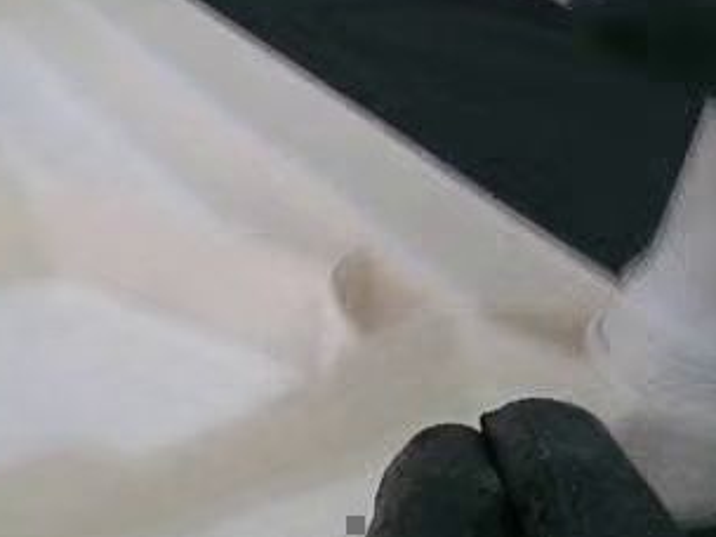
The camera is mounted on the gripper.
[request] camera to the spot at (x=622, y=469) distance pls
Use centimeters.
[reply] 7.7
[request] camera to the spot at (x=516, y=531) distance pls
Use centimeters.
[reply] 7.3
[request] camera to the spot at (x=521, y=488) distance pls
Use centimeters.
[reply] 7.5
[request] camera to the spot at (x=608, y=443) distance pls
Use centimeters.
[reply] 8.5
[request] What distance separates the spot at (x=521, y=488) from the spot at (x=608, y=443)? Use centimeters.
[reply] 1.4
